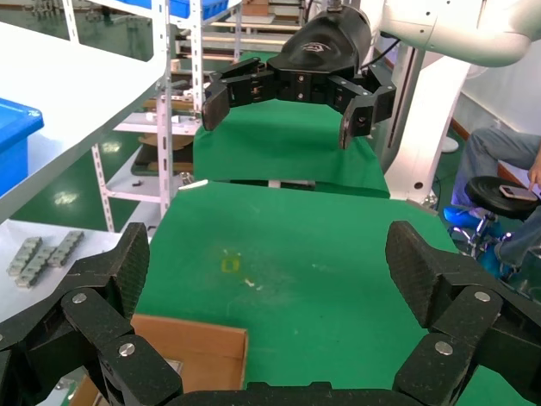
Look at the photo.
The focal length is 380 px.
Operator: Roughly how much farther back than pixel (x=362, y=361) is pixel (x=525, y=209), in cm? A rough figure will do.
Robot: 116 centimetres.
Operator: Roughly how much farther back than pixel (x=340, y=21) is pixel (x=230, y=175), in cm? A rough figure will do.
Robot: 98 centimetres.
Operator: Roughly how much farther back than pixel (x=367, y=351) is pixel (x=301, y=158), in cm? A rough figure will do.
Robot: 74 centimetres.
